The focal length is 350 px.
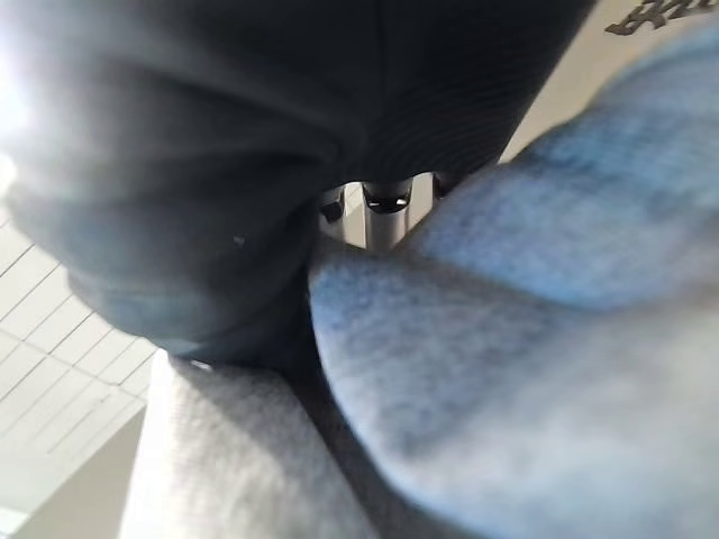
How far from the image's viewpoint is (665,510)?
46 mm

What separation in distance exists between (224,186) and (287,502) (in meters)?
0.058

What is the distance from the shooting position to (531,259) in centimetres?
7.3

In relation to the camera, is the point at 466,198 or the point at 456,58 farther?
the point at 466,198

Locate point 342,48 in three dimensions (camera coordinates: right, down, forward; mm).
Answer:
(0, -35, 53)

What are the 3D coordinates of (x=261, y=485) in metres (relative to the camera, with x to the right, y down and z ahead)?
(-0.016, 0.038, 0.068)

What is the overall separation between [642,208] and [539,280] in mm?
22

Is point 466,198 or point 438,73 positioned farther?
point 466,198

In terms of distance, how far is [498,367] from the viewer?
0.211 feet

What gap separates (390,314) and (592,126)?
62mm

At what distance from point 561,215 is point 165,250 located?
7.8 centimetres

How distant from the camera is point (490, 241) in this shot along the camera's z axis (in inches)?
3.09

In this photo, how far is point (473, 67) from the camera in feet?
0.213

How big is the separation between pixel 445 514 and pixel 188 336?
2.55 inches

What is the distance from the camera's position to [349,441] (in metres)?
0.083

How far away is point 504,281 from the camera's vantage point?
75 millimetres

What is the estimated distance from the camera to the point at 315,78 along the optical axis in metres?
0.055

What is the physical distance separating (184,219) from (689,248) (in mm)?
86

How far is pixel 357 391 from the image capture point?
2.95 inches

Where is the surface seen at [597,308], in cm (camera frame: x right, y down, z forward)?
(4.5, 0.4, 6.3)

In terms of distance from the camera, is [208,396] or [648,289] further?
[208,396]
